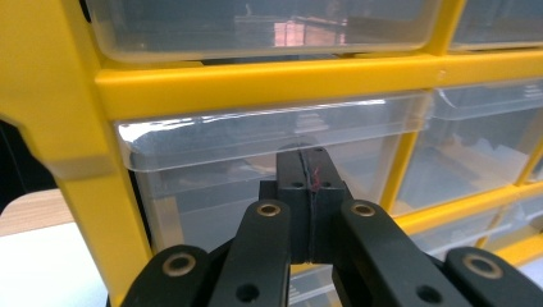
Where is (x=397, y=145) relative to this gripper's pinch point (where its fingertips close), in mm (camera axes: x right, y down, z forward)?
(52, -12, 22)

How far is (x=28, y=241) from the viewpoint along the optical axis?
0.283 meters

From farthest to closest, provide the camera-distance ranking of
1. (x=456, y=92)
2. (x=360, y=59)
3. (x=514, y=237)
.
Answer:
(x=514, y=237)
(x=456, y=92)
(x=360, y=59)

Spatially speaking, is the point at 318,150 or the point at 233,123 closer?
the point at 233,123

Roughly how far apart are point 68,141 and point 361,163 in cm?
10.9

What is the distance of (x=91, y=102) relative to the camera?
0.216 ft

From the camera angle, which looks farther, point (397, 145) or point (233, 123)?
point (397, 145)

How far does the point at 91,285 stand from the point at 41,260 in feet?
0.213

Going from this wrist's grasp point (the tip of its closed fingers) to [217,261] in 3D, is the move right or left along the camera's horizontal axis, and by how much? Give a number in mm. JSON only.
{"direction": "left", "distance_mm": 23}

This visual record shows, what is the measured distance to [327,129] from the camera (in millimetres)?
90

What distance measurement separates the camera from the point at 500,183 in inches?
7.43

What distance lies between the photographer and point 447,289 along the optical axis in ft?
0.161

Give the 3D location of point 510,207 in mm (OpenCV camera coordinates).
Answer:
(175, 40, 202)

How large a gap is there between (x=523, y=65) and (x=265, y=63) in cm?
12.2

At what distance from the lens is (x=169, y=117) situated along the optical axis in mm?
80

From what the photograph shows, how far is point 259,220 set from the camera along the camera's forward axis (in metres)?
0.071

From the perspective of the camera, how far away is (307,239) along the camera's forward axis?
0.086 m

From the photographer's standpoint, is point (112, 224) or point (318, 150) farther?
point (318, 150)

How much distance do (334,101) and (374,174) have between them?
55 millimetres

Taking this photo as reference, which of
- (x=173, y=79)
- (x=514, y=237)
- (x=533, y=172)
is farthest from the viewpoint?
(x=514, y=237)

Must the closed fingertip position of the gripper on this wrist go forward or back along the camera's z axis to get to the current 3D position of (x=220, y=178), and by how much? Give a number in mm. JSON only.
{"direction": "back", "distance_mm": 22}

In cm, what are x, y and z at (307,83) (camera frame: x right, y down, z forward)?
(1.2, -2.3, 9.0)

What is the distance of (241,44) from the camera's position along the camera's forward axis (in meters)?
0.083

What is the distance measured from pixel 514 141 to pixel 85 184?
221mm

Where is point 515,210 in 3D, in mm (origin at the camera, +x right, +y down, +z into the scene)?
(181, 42, 205)

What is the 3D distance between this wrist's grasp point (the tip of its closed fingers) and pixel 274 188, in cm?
2.1

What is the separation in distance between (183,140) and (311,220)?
0.046 m
